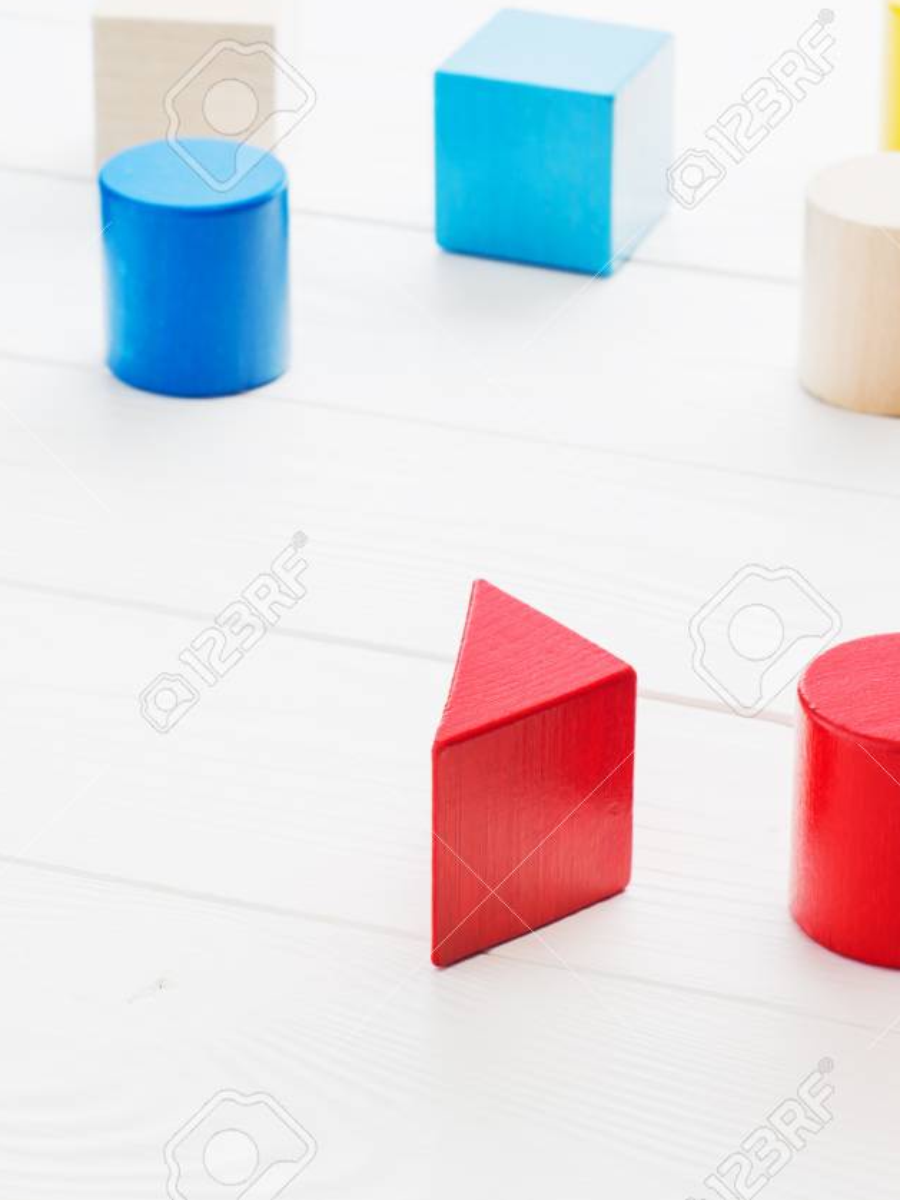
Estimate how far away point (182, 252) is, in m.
0.756
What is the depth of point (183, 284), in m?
0.756
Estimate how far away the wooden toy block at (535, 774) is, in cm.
60.0
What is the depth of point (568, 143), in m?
0.815
